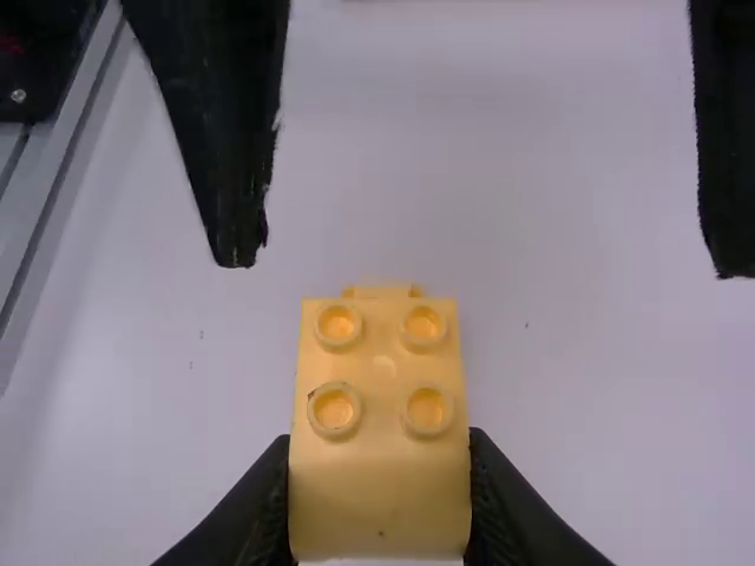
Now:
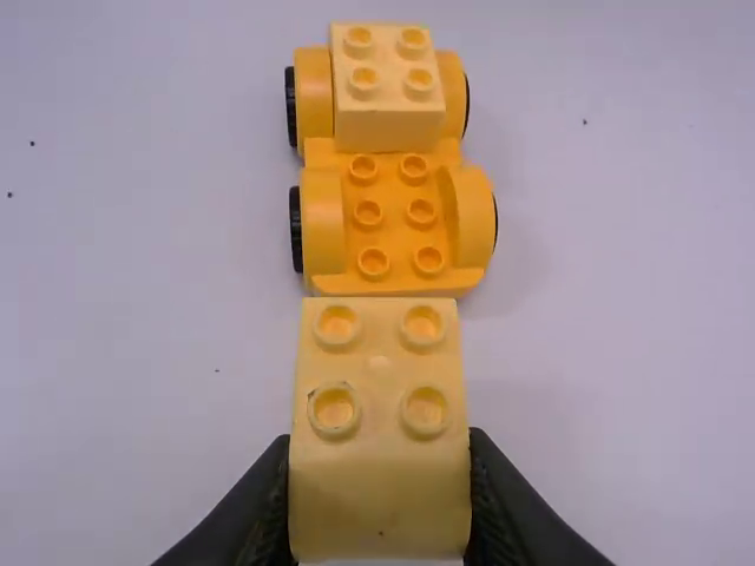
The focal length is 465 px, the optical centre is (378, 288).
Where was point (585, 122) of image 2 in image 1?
[527, 327]
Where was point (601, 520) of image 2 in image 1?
out of view
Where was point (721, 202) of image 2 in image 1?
[615, 392]
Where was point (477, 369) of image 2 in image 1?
hidden
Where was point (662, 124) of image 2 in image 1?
[586, 329]
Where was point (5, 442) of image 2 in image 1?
[185, 499]
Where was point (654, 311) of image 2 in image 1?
[544, 468]
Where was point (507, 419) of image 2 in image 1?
hidden
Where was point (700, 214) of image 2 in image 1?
[597, 400]
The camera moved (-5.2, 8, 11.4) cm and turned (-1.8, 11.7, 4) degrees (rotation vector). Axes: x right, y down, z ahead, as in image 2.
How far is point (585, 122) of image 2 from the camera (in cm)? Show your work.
Same point in image 1: (527, 327)
Lens distortion: small
Without the rotation = (527, 327) rotated by (1.8, -11.7, -4) degrees = (429, 304)
Parallax in y = 304 - 122 = 182 px
Pixels from centre = 304 - 288 = 16 px
Depth = (focal length * move down - pixels from centre * move ahead) / parallax = (465 * 8 - 16 * 11.4) / 182 = (3720 - 182.4) / 182 = 3537.6 / 182 = 19.4 cm
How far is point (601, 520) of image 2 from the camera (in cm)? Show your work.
Same point in image 1: out of view, so can't triangulate
Estimated depth ~ 13.4 cm
